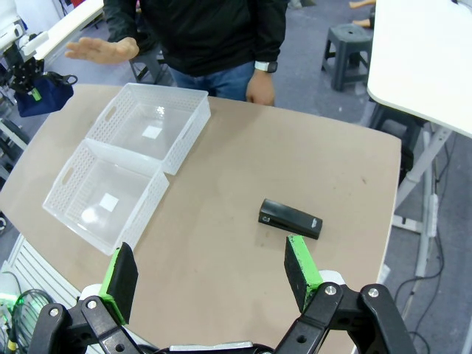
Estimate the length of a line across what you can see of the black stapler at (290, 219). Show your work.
Real size: about 11.1 cm
Edges: (260, 209), (320, 229)
Size in the image = sqrt((320 - 260)^2 + (229 - 209)^2) = 63 px
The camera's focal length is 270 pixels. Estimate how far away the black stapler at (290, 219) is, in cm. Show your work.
Distance = focal length * real size / size in the image = 270 * 11.1 / 63 = 47.6 cm
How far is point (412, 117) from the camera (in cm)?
112.7
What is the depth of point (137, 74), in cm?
216.8
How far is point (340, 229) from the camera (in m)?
0.469
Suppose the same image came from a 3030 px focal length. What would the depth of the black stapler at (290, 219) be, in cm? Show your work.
Distance = focal length * real size / size in the image = 3030 * 11.1 / 63 = 533.9 cm
